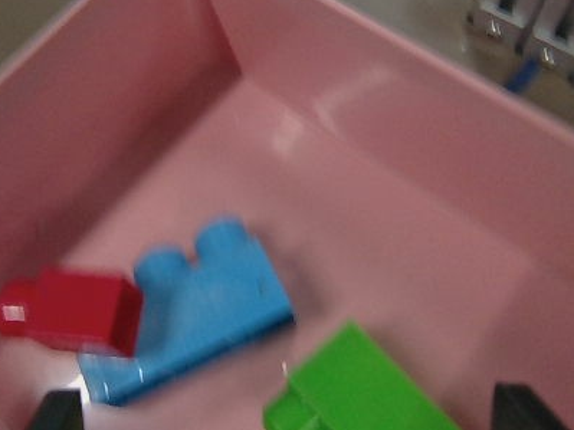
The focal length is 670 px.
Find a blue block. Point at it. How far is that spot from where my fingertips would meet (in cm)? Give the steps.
Where the fingertips would meet: at (283, 404), depth ~ 16.0 cm
Blue block: at (207, 307), depth ~ 29.4 cm
Forward = object depth - fingertip depth = 29.4 - 16.0 = 13.4 cm
Right of the fingertips ~ -2.4 cm
Down from the fingertips ~ 0.5 cm
Total distance = sqrt(forward**2 + right**2 + down**2) = sqrt(13.4**2 + (-2.4)**2 + 0.5**2) = 13.6 cm
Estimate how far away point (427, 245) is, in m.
0.325
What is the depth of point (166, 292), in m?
0.300
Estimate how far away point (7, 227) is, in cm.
33.6
